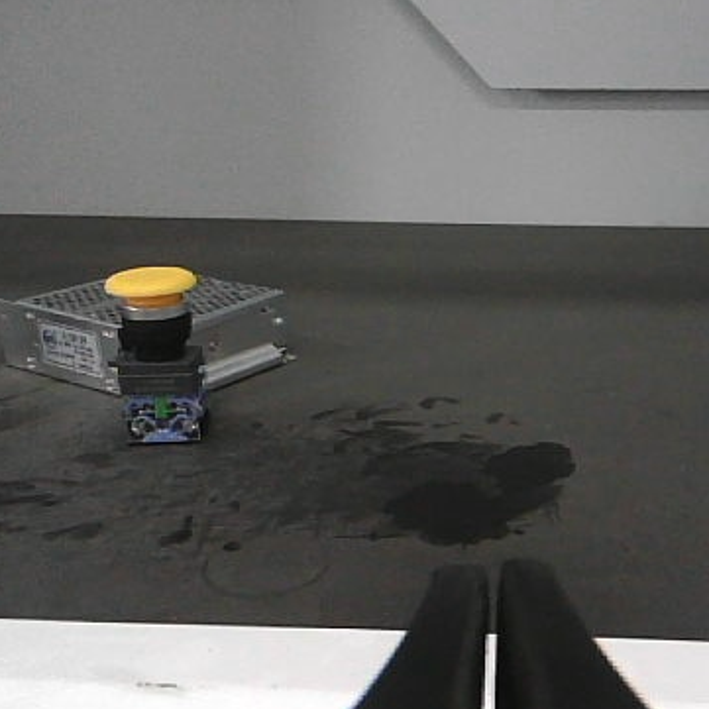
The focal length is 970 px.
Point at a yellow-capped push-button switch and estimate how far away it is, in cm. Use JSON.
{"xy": [148, 287], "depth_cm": 41.9}
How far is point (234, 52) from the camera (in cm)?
92.8
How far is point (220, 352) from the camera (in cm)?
52.1
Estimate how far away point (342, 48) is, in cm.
92.3
